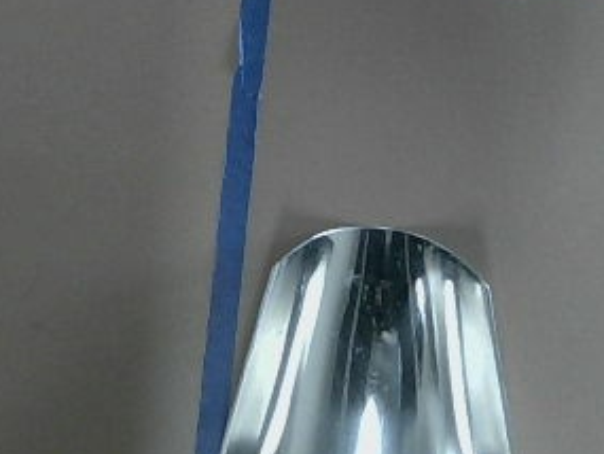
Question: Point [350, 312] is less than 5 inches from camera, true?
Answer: no

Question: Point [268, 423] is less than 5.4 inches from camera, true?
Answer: no

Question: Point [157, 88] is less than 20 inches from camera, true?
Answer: yes

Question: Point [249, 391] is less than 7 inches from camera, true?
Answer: no

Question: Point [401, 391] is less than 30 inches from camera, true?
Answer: yes

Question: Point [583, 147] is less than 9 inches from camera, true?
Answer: no

